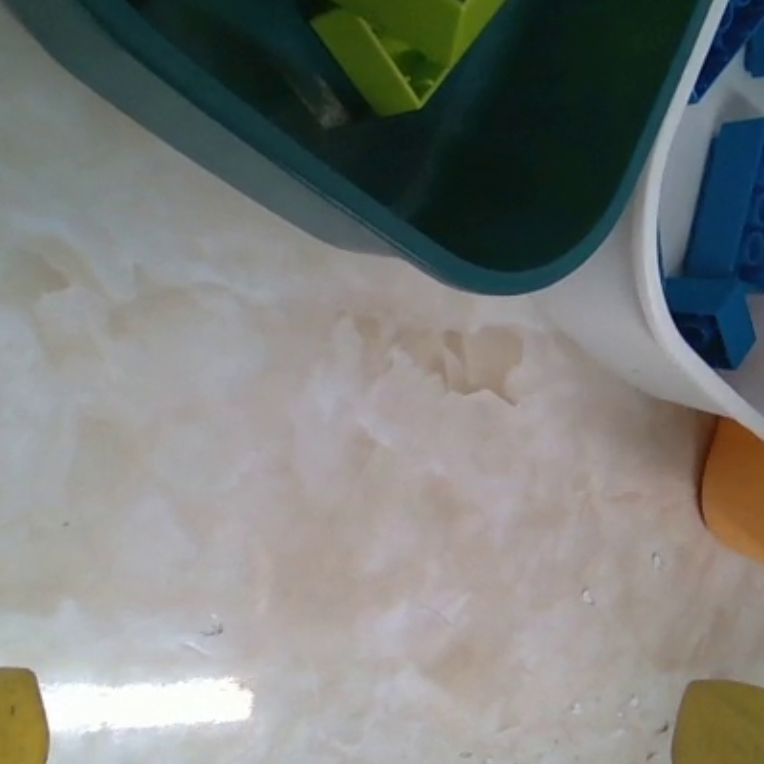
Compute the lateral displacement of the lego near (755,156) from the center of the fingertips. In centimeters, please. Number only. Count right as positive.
15.5
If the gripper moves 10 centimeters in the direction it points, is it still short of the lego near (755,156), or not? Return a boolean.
true
